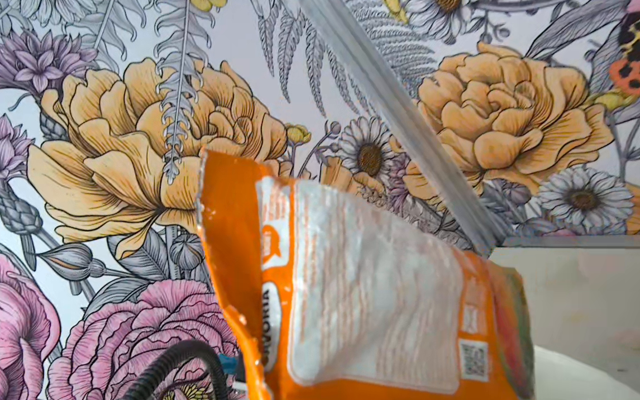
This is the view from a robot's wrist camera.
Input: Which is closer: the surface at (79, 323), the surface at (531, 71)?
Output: The surface at (79, 323).
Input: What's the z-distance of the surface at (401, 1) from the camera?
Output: 23.8 inches.
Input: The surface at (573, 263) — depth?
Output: 24.4 inches.
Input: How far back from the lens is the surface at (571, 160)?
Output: 23.6 inches.
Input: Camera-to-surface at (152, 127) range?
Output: 21.1 inches.
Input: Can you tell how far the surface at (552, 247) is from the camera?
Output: 26.7 inches.
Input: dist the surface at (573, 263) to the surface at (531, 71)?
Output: 11.4 inches.
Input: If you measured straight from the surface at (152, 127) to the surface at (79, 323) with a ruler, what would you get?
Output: 10.7 inches.
